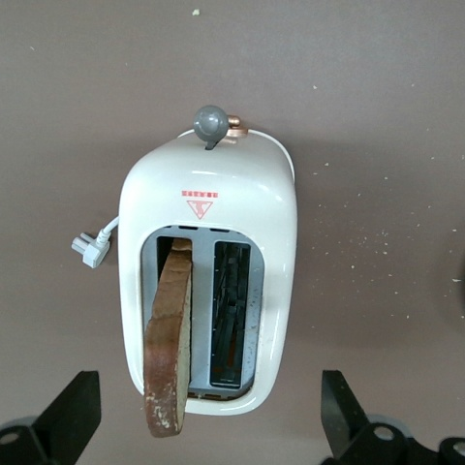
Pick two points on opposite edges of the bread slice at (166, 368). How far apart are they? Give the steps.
Physical size ~ 11.8 cm
Endpoints: (165, 436), (168, 254)
Size in pixels = sqrt((168 - 165)**2 + (436 - 254)**2) = 182 px
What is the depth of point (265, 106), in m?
0.376
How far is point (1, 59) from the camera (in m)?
0.383
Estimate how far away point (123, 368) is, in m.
0.510
